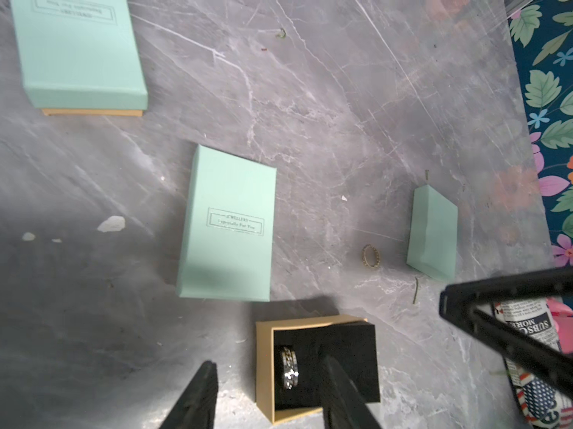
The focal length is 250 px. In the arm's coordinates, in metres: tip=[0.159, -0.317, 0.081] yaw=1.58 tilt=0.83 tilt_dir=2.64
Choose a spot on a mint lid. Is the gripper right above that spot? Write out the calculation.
Mint lid: pixel (432, 235)
Spot straight below the gripper: (218, 340)
Error right in the picture ≈ 0.203 m
Error up in the picture ≈ 0.076 m
Picture right, in the arm's axes = (cos(yaw), sin(yaw)) = (cos(1.58), sin(1.58)) = (-0.009, 1.000)
Picture up, in the arm's axes = (-sin(yaw), cos(yaw)) = (-1.000, -0.009)
Move = error right × picture right + error up × picture up = 0.203 × (-0.009, 1.000) + 0.076 × (-1.000, -0.009) = (-0.078, 0.202) m
Target = tip + move = (0.159, -0.317) + (-0.078, 0.202) = (0.081, -0.115) m
Distance to move = √((-0.078)² + 0.202²) = 0.217 m
Lined up (within 0.02 m)? 0.217 ≥ 0.02, so no
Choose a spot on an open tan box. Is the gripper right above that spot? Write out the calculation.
Open tan box: pixel (263, 392)
Spot straight below the gripper: (218, 340)
Error right in the picture ≈ 0.026 m
Error up in the picture ≈ -0.028 m
Picture right, in the arm's axes = (cos(yaw), sin(yaw)) = (cos(1.58), sin(1.58)) = (-0.009, 1.000)
Picture up, in the arm's axes = (-sin(yaw), cos(yaw)) = (-1.000, -0.009)
Move = error right × picture right + error up × picture up = 0.026 × (-0.009, 1.000) + (-0.028) × (-1.000, -0.009) = (0.028, 0.026) m
Target = tip + move = (0.159, -0.317) + (0.028, 0.026) = (0.187, -0.291) m
Distance to move = √(0.028² + 0.026²) = 0.038 m
Lined up (within 0.02 m)? 0.038 ≥ 0.02, so no
